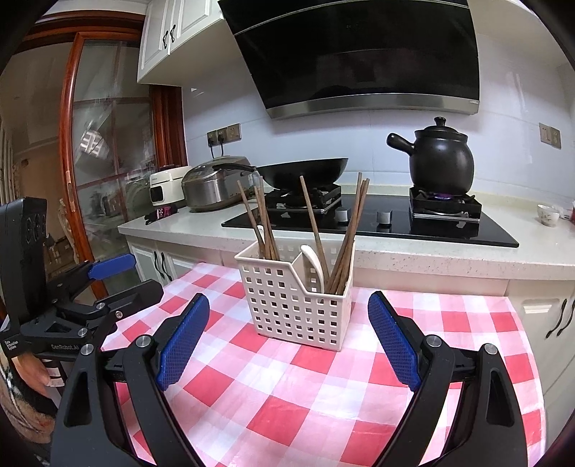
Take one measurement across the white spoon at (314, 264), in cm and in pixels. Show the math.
True size: about 6.6 cm
Edge pixels: (305, 245), (324, 286)
Apparent size = sqrt((324 - 305)^2 + (286 - 245)^2) = 45 px
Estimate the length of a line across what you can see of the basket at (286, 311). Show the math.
True size: about 16.0 cm
Edge pixels: (288, 341), (296, 238)
Apparent size = sqrt((296 - 288)^2 + (341 - 238)^2) = 103 px
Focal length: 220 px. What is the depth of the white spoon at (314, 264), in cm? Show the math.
Distance = focal length * true size / apparent size = 220 * 6.6 / 45 = 32.3 cm
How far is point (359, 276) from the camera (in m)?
0.428
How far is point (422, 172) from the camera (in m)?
0.509
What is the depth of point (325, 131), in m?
0.905
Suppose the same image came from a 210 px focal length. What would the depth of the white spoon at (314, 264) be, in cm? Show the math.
Distance = focal length * true size / apparent size = 210 * 6.6 / 45 = 30.8 cm
